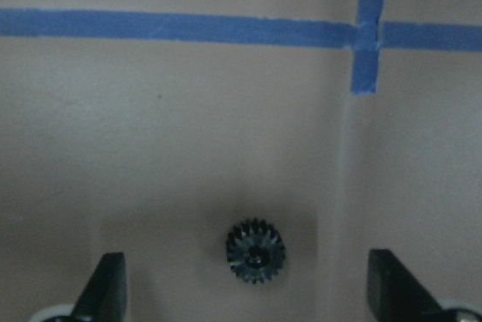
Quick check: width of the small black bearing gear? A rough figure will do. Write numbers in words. twenty-three millimetres
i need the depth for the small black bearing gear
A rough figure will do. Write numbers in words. one hundred fifty-five millimetres
